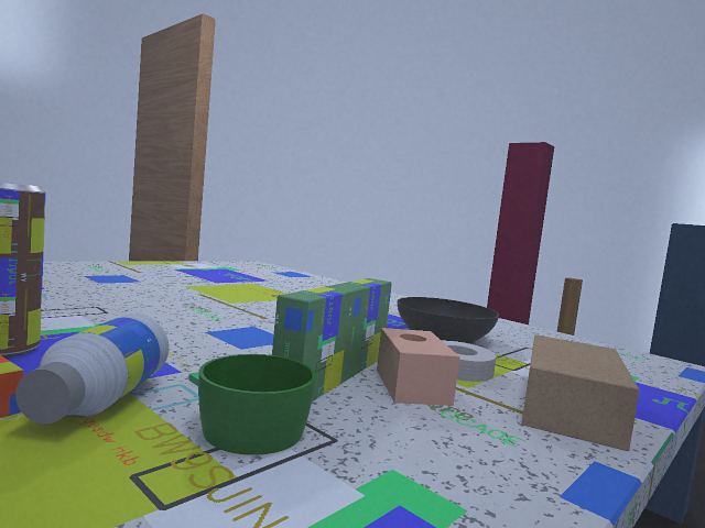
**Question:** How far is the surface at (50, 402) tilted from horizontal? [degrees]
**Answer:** approximately 90 deg

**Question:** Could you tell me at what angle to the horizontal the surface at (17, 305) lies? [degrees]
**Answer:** approximately 90 deg

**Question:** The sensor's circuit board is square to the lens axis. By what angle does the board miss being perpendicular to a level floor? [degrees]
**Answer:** approximately 6 deg

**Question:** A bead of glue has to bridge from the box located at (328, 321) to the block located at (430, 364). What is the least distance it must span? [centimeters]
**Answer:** approximately 0.8 cm

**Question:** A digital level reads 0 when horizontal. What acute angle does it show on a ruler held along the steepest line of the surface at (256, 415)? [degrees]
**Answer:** approximately 85 deg

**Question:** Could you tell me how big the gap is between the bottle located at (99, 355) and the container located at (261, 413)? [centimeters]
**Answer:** approximately 4.6 cm

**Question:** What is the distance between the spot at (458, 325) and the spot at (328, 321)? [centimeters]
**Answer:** approximately 21.7 cm

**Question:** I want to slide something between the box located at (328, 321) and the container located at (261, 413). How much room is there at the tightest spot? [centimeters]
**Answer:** approximately 0.6 cm

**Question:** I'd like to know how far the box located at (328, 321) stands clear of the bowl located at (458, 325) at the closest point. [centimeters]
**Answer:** approximately 7.5 cm

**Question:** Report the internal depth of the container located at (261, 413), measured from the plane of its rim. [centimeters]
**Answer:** approximately 2.9 cm

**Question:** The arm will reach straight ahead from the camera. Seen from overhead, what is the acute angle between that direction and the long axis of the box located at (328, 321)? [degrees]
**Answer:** approximately 25 deg

